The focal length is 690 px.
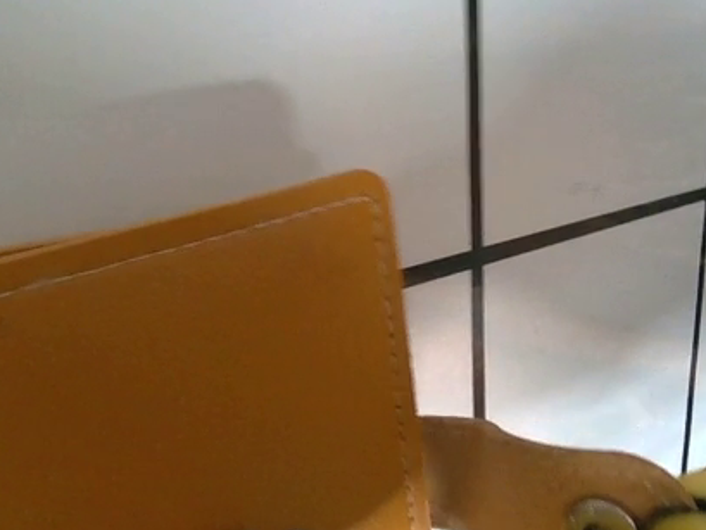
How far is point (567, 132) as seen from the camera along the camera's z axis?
0.510 feet

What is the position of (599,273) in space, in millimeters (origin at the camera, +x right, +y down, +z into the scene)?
(62, 2, 173)

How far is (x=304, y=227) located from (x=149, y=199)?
1.00 inches

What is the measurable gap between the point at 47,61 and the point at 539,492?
0.084 metres

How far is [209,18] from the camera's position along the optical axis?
10.0cm

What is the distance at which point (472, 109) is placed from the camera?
0.136 metres

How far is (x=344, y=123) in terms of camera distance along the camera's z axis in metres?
0.117

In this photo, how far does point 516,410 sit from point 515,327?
0.021 meters

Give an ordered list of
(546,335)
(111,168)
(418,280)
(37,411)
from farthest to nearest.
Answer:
(546,335) > (418,280) > (111,168) > (37,411)

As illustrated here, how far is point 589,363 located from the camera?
177mm

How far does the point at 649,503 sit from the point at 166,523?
6.0cm

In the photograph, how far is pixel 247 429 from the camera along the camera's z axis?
87mm

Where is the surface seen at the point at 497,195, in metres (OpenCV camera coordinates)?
(0.030, -0.014, 0.144)

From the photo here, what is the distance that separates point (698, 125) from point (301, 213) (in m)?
0.149

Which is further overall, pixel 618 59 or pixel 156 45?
pixel 618 59

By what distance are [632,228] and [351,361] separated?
0.115 m

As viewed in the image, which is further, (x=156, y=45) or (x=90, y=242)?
(x=156, y=45)

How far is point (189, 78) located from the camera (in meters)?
0.099

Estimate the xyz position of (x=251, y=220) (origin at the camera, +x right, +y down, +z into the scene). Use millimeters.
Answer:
(-12, -5, 84)

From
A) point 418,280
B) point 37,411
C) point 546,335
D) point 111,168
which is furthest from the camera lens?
point 546,335

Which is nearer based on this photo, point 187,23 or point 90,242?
point 90,242

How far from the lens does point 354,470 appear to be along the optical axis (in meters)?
0.096

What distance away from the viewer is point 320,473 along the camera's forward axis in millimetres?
93
